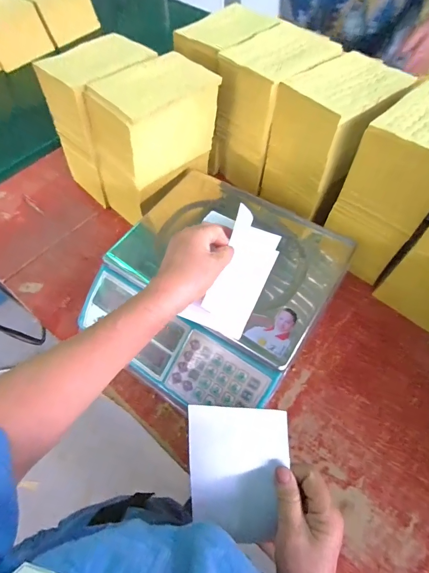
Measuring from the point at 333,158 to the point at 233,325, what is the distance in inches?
11.12

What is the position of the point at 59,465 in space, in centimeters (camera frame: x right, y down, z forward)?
(-63.9, 73.8, 134.9)

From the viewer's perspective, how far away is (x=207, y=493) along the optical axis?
35.8 centimetres

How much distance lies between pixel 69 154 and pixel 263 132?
0.367 meters

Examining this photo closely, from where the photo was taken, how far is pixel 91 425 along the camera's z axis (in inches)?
56.55

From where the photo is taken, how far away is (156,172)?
20.74 inches

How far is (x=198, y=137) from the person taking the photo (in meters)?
0.536

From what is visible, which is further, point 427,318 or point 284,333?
point 427,318

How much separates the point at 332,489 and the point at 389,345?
0.733ft

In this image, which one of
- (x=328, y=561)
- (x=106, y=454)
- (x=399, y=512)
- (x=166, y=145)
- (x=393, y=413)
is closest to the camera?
(x=328, y=561)

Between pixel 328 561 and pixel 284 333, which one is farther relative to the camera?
pixel 284 333

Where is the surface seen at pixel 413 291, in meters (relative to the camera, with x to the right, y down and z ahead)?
(0.286, 0.007, 0.468)

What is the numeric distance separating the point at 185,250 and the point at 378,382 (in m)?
0.342

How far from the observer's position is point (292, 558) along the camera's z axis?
29.7cm

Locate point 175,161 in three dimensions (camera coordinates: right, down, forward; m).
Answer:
(-0.065, -0.206, 0.540)

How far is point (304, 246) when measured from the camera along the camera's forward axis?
0.466 m

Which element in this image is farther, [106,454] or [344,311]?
[106,454]

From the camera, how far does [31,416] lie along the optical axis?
288mm

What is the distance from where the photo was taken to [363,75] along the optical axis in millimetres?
478

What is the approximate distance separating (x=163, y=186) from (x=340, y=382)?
1.367 feet

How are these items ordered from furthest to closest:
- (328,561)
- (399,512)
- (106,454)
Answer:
(106,454)
(399,512)
(328,561)

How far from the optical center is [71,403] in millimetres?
306
